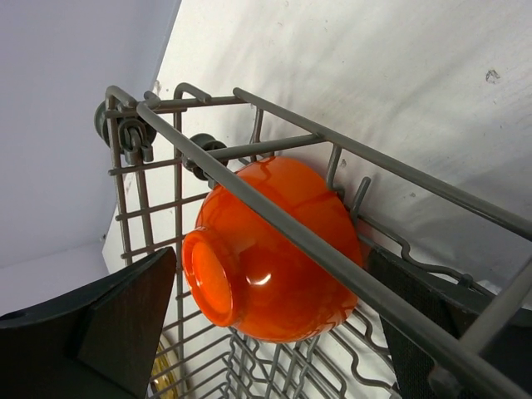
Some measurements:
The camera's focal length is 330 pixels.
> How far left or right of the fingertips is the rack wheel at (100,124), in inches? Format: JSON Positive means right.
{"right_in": -3.5}
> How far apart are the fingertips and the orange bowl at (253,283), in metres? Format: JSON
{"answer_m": 0.019}
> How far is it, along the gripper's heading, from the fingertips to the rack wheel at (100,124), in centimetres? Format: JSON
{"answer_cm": 6.0}
